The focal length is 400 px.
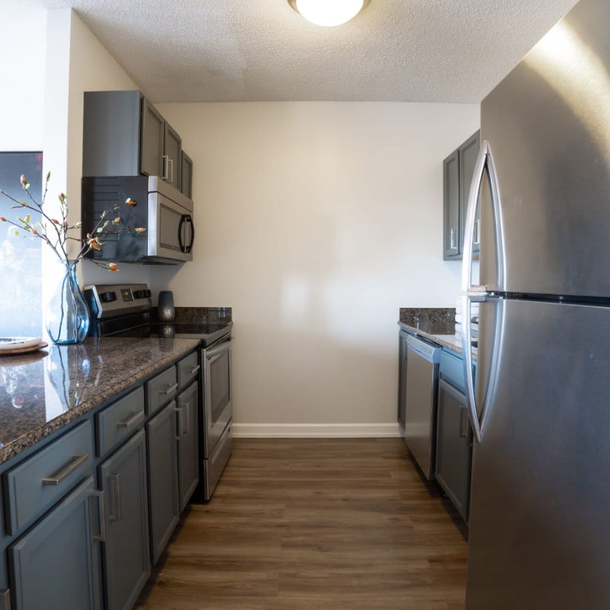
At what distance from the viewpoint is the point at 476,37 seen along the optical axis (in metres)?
2.28

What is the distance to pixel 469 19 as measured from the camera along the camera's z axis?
2119 millimetres

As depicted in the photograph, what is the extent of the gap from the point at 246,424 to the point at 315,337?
884 mm

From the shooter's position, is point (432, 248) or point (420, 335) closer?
point (420, 335)

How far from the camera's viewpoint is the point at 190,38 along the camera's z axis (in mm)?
2305

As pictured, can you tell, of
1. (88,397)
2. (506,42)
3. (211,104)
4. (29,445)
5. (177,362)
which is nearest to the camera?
(29,445)

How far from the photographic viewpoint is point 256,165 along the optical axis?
312 cm

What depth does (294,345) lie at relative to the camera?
3.18 metres

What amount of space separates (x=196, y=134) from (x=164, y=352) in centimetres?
207

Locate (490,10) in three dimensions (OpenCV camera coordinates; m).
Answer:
(0.94, -1.50, 2.05)

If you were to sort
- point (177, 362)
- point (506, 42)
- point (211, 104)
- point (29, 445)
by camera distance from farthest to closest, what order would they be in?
point (211, 104) → point (506, 42) → point (177, 362) → point (29, 445)

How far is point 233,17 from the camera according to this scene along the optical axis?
6.92ft

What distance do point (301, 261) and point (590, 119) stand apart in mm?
2488

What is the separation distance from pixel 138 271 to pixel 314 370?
1.53m

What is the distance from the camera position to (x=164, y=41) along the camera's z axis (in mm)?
2326

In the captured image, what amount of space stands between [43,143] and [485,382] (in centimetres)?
239

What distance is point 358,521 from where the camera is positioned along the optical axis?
81.0 inches

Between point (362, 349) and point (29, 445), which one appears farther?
point (362, 349)

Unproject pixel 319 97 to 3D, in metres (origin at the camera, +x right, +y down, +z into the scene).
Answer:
(0.11, -1.57, 3.04)

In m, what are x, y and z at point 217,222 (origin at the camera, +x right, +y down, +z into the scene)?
(-0.68, -0.64, 3.14)

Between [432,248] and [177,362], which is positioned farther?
[432,248]

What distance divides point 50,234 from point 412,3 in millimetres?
2174

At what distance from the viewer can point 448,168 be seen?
9.80 ft
